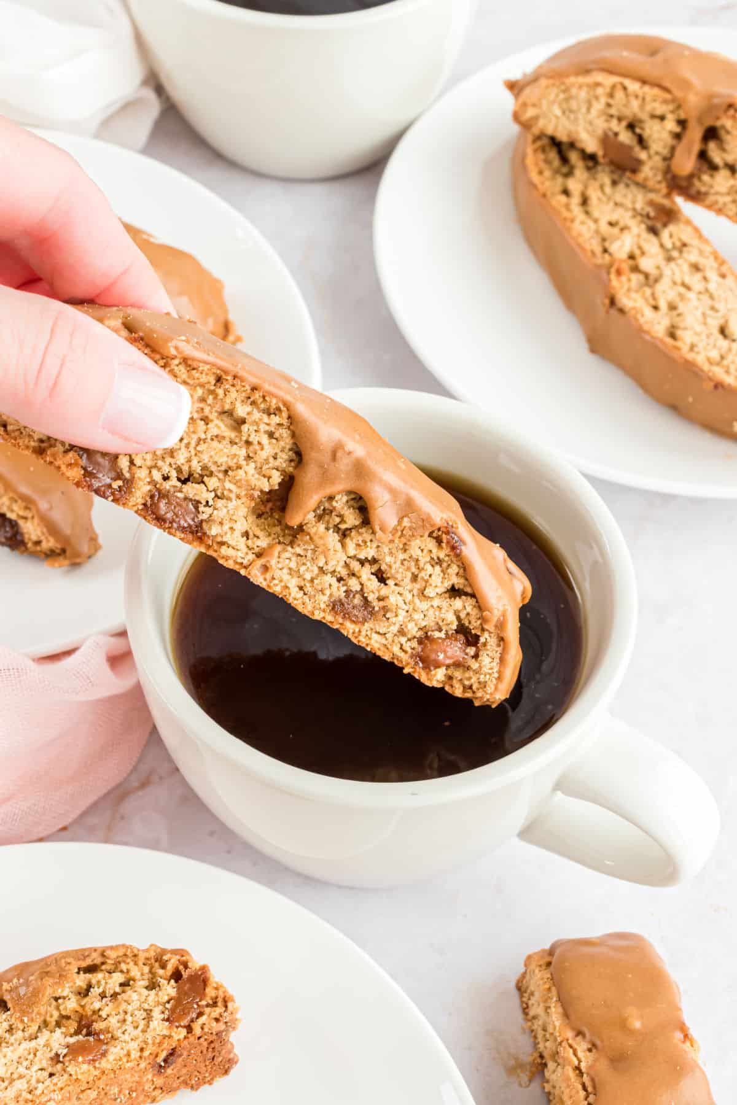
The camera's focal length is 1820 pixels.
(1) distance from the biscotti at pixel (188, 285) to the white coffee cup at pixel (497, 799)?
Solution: 16.9 centimeters
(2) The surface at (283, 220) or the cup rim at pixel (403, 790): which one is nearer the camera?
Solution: The cup rim at pixel (403, 790)
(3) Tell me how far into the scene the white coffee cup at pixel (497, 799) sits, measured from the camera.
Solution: 32.3 centimeters
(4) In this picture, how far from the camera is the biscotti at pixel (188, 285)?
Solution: 43.5 centimeters
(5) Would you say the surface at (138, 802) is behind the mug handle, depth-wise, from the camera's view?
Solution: Yes
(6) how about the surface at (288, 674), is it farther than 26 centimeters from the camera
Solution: Yes
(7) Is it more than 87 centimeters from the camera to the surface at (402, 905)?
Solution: No
